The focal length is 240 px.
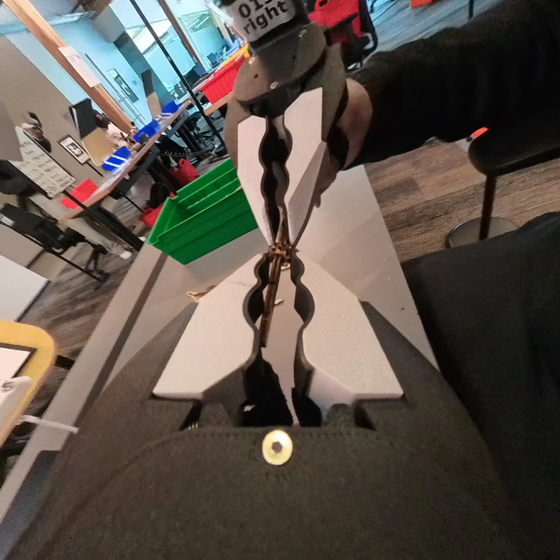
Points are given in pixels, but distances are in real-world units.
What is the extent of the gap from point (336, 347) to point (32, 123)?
3963 mm

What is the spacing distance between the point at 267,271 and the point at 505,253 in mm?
304

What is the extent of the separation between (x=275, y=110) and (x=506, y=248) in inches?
11.75

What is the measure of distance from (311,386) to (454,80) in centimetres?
29.5

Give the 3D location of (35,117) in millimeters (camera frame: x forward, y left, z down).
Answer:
(2535, 2568, -1695)

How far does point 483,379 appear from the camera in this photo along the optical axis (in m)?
0.22

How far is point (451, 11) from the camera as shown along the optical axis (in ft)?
8.93

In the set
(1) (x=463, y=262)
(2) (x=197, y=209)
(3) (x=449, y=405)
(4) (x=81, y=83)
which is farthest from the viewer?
(4) (x=81, y=83)

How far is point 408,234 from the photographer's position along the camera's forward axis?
3.925 ft

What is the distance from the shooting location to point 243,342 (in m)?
0.08

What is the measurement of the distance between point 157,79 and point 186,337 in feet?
21.05

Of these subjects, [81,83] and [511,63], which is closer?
[511,63]

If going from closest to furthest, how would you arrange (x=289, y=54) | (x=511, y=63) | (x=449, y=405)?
(x=449, y=405)
(x=289, y=54)
(x=511, y=63)

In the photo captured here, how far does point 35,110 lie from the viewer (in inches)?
180.55

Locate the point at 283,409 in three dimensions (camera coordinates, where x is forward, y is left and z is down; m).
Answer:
(0.284, -0.004, 0.152)

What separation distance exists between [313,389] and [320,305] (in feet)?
0.10

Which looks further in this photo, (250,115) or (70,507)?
(250,115)

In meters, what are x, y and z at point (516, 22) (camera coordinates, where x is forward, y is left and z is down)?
(0.208, -0.202, -0.219)

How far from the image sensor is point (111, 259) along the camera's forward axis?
3249mm

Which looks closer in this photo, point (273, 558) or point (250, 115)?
point (273, 558)

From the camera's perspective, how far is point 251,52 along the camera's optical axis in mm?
1352

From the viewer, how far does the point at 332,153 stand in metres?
0.16

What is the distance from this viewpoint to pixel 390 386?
6.5 centimetres
